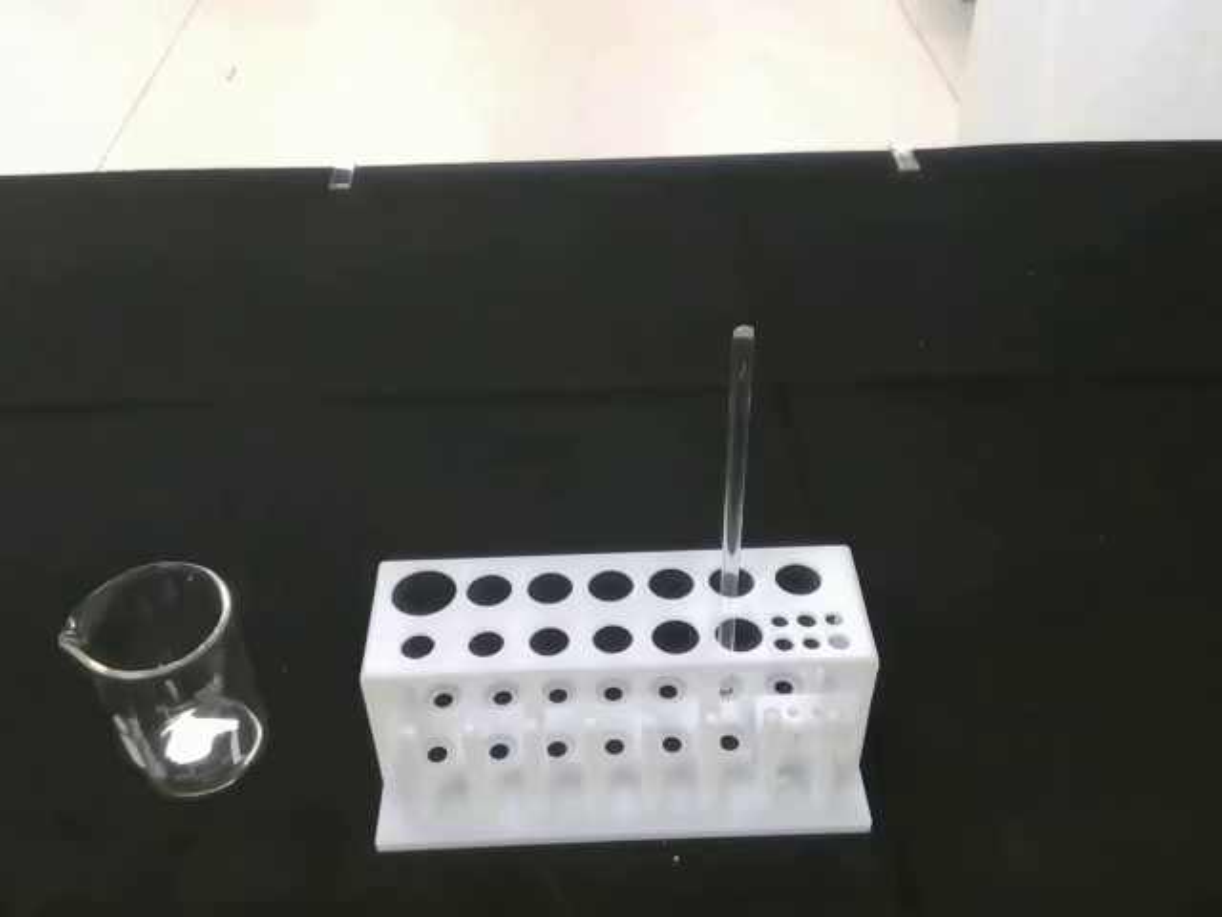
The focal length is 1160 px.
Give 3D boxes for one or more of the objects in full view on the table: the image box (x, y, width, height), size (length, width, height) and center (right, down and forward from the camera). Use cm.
white test tube rack: [361, 546, 517, 304], [22.5, 9.5, 9.3], [0.4, 11.2, 55.3] cm
glass beaker: [59, 562, 206, 237], [7.2, 6.6, 9.8], [-20.7, 10.7, 56.0] cm

